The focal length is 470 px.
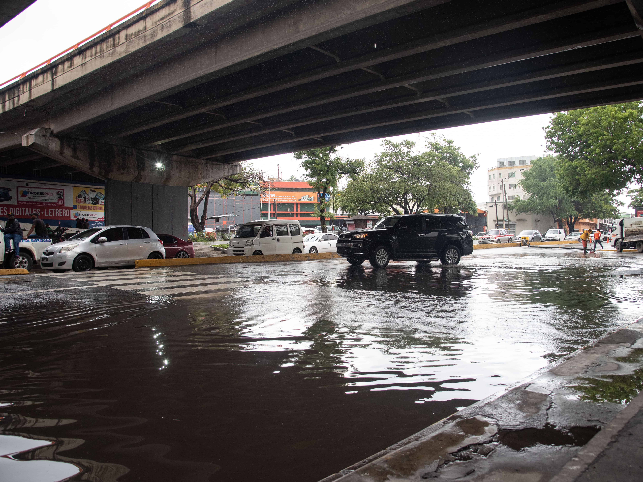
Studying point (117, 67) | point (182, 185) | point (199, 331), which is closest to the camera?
point (199, 331)

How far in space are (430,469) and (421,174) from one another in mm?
38168

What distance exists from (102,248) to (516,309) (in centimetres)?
1346

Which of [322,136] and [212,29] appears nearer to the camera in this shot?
[212,29]

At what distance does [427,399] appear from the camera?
11.5 feet

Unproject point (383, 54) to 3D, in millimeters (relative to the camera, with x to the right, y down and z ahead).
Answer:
(1518, -4574, 11521)

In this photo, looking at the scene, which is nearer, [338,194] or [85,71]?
[85,71]

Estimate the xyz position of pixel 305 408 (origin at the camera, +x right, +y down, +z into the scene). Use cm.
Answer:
(-11, 119, 334)

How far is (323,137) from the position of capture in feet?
73.5

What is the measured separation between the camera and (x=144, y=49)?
13751 millimetres

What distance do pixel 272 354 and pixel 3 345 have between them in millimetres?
3088

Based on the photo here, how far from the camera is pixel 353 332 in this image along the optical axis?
576 cm

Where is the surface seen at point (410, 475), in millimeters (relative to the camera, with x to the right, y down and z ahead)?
(400, 1052, 2104)

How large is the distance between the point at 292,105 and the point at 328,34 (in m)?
5.06

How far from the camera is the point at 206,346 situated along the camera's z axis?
17.0 ft

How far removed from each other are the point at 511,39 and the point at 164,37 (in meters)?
9.05

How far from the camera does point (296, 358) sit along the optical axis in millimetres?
4670

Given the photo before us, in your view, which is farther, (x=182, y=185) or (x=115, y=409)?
(x=182, y=185)

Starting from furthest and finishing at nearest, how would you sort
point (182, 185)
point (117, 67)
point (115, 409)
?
point (182, 185)
point (117, 67)
point (115, 409)

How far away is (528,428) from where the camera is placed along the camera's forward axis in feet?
8.56

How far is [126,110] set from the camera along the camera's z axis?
17.1m

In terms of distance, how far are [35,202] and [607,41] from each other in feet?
97.0

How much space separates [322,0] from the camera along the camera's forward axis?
1065cm
